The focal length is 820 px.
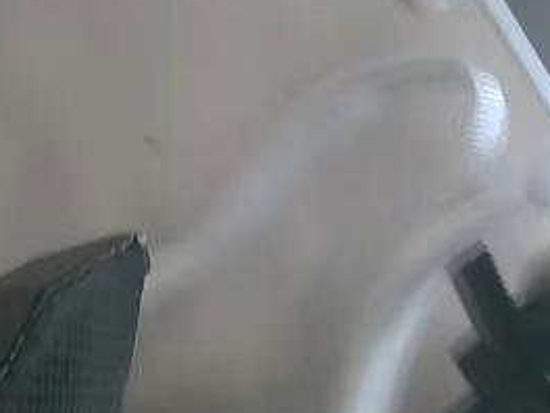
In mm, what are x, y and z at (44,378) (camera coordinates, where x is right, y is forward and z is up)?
(-20, 73, -15)

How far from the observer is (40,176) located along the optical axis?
0.633ft

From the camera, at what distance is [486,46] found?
60.5 centimetres

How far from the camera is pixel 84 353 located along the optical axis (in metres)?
0.083

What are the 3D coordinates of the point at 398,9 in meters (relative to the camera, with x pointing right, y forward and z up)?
(0.074, 0.485, 0.117)

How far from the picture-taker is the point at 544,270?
0.241 metres

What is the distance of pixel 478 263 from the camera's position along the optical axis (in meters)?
0.239

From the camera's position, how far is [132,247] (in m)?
0.103

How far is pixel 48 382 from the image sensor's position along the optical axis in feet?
0.241

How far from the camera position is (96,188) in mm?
207

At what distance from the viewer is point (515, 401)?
0.216 m
